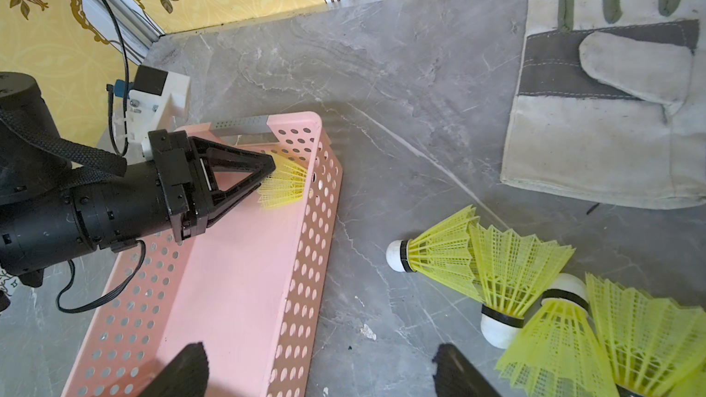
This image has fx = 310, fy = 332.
If the glove and the neon yellow plastic shuttlecock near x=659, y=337 swapped places, would the glove end up closer to the camera than it is now?
yes

Suppose a sheet of paper hides the photo's left half. Would most of the neon yellow plastic shuttlecock be hidden?
no

Splitting the photo down the middle, which half would be wrong to throw away if the glove is needed, left or right?
right

Would a line sliding down from the top of the photo reach the glove before the neon yellow plastic shuttlecock?
yes

